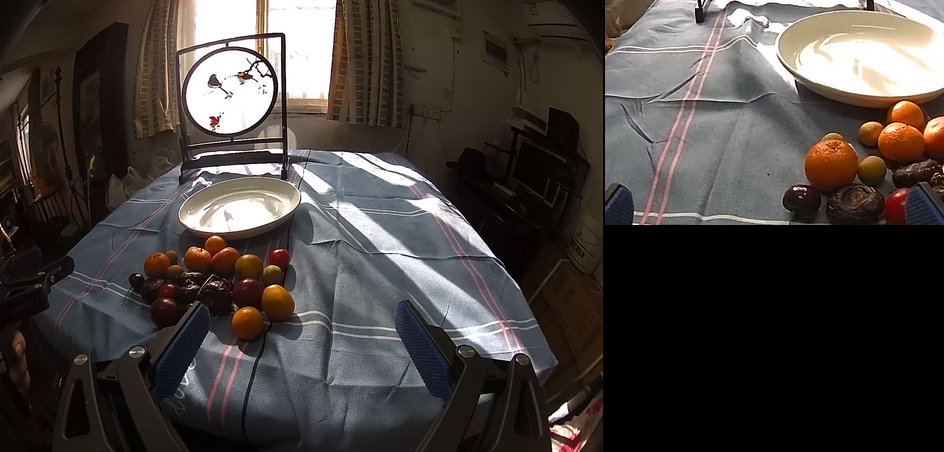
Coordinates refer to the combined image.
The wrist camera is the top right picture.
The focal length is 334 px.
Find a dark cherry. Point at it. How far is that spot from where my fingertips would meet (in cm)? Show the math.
Where the fingertips would meet: pixel (768, 181), depth ≈ 13.1 cm
Dark cherry: pixel (801, 202), depth ≈ 24.6 cm
Ahead = object depth - fingertip depth = 24.6 - 13.1 = 11.5 cm
Right of the fingertips ≈ 2.5 cm
Down from the fingertips ≈ 4.9 cm
Distance = √(ahead² + right² + down²) = √(11.5² + 2.5² + 4.9²) = 12.7 cm
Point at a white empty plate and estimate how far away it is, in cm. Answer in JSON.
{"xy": [870, 56], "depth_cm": 46.0}
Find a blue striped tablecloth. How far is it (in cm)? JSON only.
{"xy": [691, 150], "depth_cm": 32.5}
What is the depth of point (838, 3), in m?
0.679
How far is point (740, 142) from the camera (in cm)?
33.2
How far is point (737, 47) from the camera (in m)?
0.474
